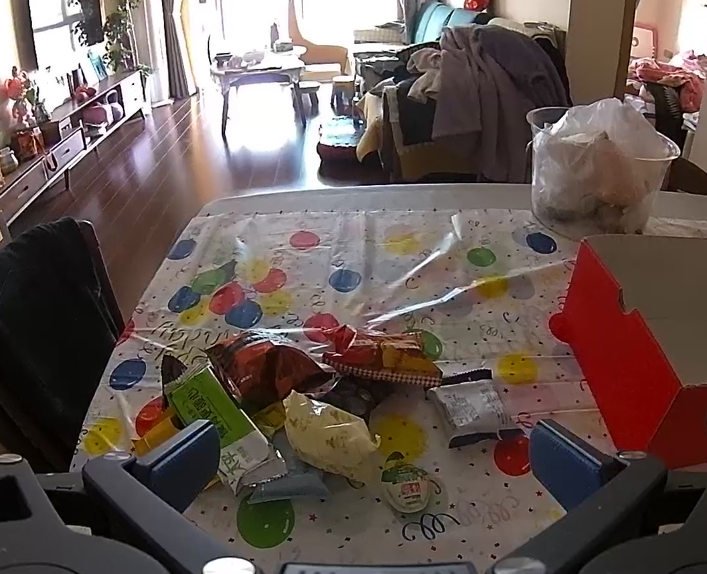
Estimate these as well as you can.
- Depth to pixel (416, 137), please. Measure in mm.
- 2076 mm
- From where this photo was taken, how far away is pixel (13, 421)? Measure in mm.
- 587 mm
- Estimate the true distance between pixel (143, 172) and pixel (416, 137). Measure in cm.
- 200.0 cm
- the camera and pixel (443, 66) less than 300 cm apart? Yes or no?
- Yes
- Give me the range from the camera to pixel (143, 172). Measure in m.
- 3.121 m
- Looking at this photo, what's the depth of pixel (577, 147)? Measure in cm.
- 57.9 cm
